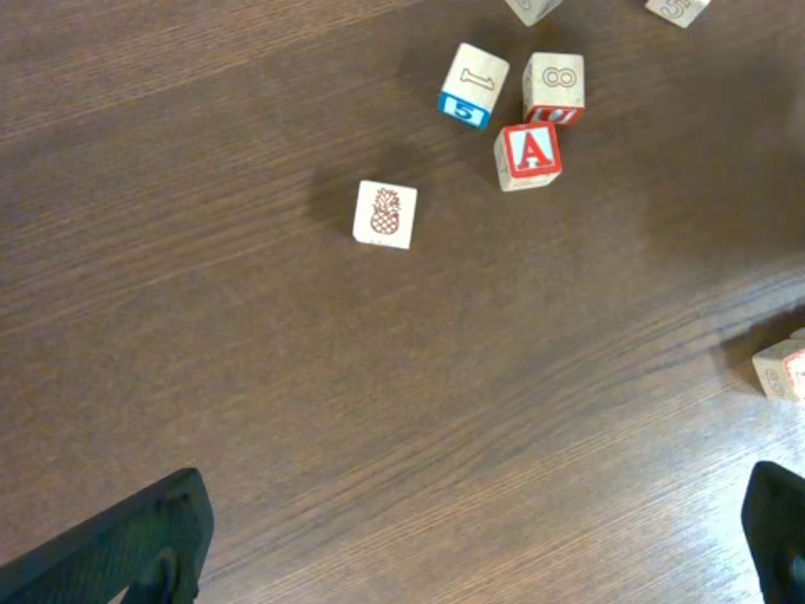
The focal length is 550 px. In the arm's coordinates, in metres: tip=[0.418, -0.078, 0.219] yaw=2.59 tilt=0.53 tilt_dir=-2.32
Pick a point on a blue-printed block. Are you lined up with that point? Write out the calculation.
Blue-printed block: at (455, 106)
Going straight down, the gripper lands at: (436, 384)
Offset right in the image: about 0.007 m
Offset up in the image: about 0.160 m
Image right, in the arm's axes = (cos(yaw), sin(yaw)) = (cos(2.59), sin(2.59)) = (-0.852, 0.524)
Image up, in the arm's axes = (-sin(yaw), cos(yaw)) = (-0.524, -0.852)
Move = offset right * image right + offset up * image up = 0.007 * (-0.852, 0.524) + 0.160 * (-0.524, -0.852) = (-0.090, -0.133) m
New position = tip + move = (0.418, -0.078) + (-0.090, -0.133) = (0.328, -0.211) m
Distance to move = sqrt((-0.090)^2 + (-0.133)^2) = 0.161 m
Lined up (within 0.02 m)? 0.161 >= 0.02, so no
